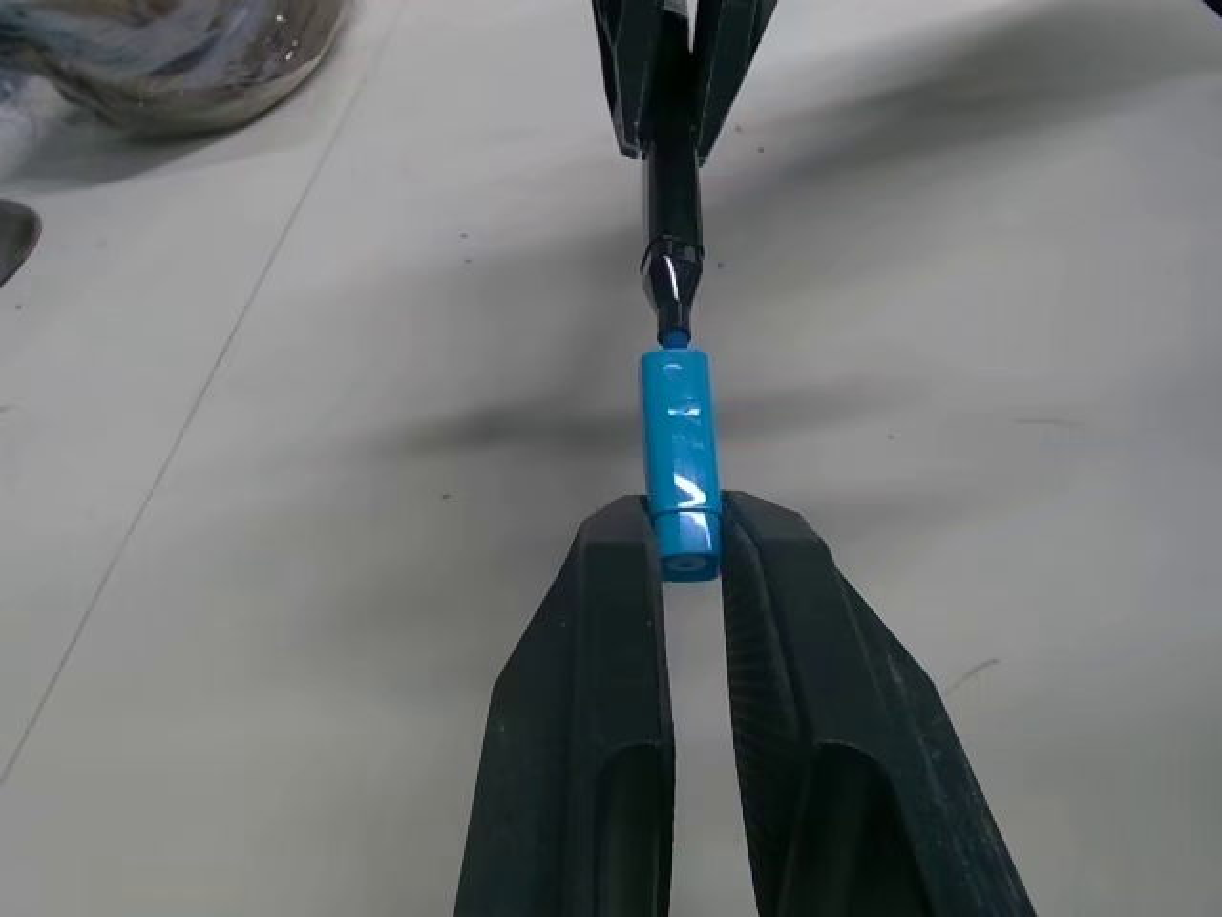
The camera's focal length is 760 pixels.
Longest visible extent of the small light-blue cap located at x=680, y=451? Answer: 3.5 cm
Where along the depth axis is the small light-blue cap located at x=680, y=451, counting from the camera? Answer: 10.4 cm
